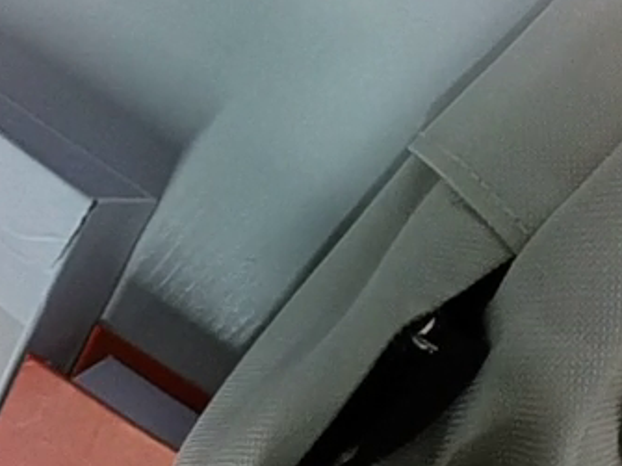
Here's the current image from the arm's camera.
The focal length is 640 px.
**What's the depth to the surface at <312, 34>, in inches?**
around 6.4 inches

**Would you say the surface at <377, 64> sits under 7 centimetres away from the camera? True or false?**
false

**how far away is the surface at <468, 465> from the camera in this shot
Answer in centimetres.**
around 8.7 centimetres

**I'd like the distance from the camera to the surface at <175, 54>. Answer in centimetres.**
around 16.6 centimetres

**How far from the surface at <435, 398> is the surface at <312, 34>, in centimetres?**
around 10.7 centimetres

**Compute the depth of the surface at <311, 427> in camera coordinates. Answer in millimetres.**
around 95 millimetres

